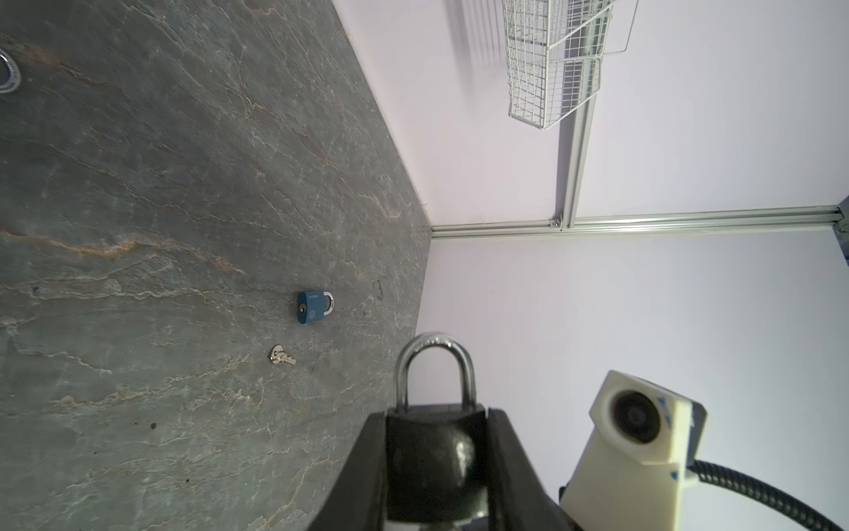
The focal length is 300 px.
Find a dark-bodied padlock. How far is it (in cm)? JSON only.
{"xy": [422, 471], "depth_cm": 8.5}
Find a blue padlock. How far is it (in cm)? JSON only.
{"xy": [314, 306], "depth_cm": 38.8}
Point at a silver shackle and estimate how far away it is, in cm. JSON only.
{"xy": [429, 340], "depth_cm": 11.7}
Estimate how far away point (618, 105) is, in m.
0.551
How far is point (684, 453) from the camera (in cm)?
13.4
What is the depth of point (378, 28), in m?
0.511
